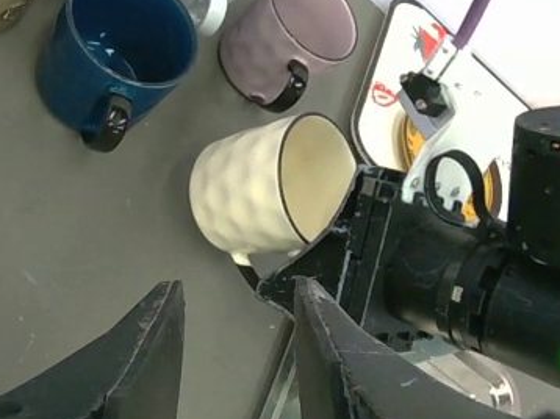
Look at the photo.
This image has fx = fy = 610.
<question>Would light from a torch held at the blue mug at pixel 122,47 have to travel right or left across the picture to reach the cream mug at pixel 268,185?
a) left
b) right</question>
<answer>b</answer>
<question>Suppose the camera faces due south. Is the blue mug at pixel 122,47 on the east or west side of the cream mug at pixel 268,185?
a) west
b) east</question>
<answer>b</answer>
<question>If the robot must leave behind whichever item appears nearer the top of the photo, which of the cream mug at pixel 268,185 or the blue mug at pixel 122,47 does it take?
a) the blue mug
b) the cream mug</question>
<answer>b</answer>
